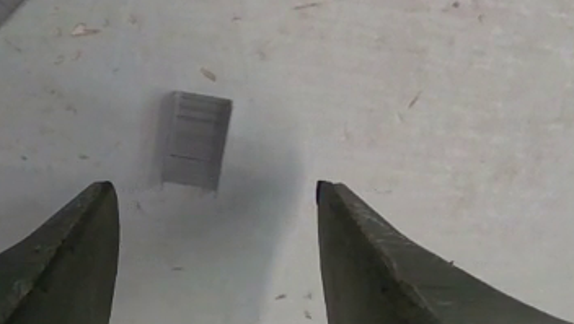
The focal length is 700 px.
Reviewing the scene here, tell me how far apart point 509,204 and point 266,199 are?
0.189ft

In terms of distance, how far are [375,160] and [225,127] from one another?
0.036 meters

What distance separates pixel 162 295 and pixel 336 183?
5.3cm

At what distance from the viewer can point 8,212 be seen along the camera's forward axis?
0.527 feet

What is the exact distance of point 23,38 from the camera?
147mm

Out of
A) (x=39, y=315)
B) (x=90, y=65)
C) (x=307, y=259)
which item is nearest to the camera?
(x=39, y=315)

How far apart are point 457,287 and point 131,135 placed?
8.9cm

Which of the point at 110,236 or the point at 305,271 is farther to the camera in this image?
the point at 305,271

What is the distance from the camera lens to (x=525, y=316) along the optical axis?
83mm

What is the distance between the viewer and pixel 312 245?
171 mm

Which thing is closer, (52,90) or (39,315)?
(39,315)

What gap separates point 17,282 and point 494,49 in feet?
0.375

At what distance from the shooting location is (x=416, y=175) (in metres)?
0.167

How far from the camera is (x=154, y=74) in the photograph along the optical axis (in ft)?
0.502

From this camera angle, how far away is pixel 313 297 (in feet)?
0.575

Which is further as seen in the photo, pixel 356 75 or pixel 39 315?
pixel 356 75

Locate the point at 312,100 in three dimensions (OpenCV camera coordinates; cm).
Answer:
(0.5, -1.4, 15.9)

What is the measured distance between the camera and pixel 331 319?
0.137 metres

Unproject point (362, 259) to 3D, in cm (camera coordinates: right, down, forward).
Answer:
(1.1, 1.4, 10.3)

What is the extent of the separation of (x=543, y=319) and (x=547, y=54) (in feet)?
0.309

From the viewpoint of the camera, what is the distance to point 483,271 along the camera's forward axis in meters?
0.177

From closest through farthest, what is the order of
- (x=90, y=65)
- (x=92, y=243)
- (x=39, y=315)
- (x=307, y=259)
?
(x=39, y=315) → (x=92, y=243) → (x=90, y=65) → (x=307, y=259)

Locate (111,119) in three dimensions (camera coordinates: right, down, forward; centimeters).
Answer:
(-4.0, -1.0, 15.6)
